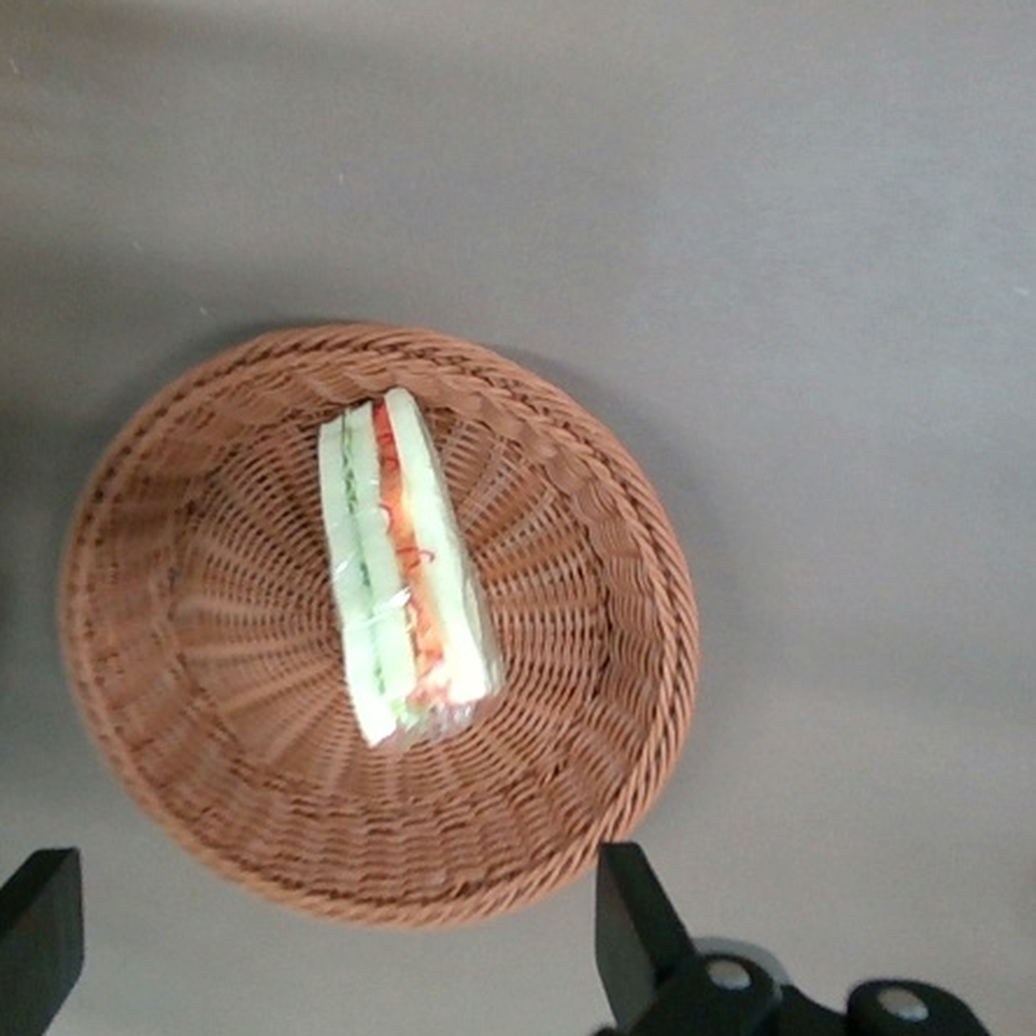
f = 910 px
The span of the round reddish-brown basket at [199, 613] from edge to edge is 29 cm.
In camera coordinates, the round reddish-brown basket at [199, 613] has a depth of 45 cm.
